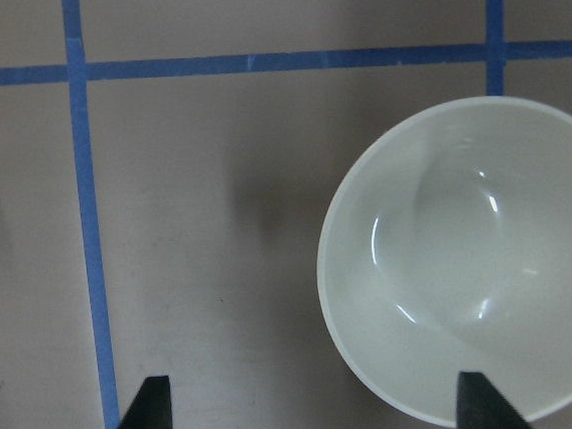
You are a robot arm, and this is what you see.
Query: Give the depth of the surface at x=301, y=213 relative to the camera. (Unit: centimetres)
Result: Close to 27.6 cm.
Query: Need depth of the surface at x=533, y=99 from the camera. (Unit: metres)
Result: The camera is 0.270 m from the surface at x=533, y=99.
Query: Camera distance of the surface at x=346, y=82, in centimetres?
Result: Somewhere near 26.6 cm.
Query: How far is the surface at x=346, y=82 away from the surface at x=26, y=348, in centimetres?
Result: About 25.1 cm apart.
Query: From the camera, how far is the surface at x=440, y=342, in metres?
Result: Approximately 0.274 m.
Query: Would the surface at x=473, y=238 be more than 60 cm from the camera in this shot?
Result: no
